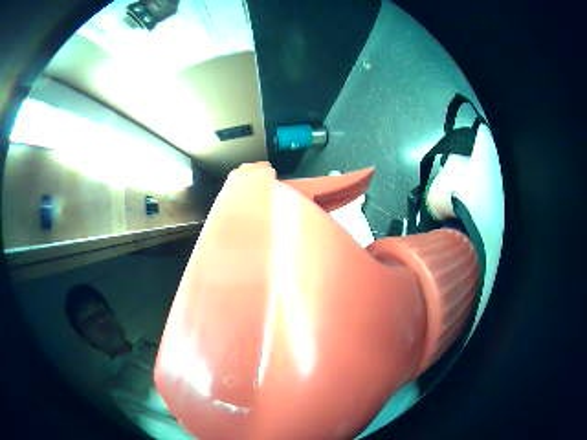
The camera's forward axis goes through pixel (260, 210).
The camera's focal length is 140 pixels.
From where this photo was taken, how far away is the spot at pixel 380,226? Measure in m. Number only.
0.239

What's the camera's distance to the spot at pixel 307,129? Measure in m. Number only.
0.409

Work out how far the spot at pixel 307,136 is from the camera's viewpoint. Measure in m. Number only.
0.410

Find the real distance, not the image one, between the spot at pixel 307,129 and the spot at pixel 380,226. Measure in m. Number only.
0.357

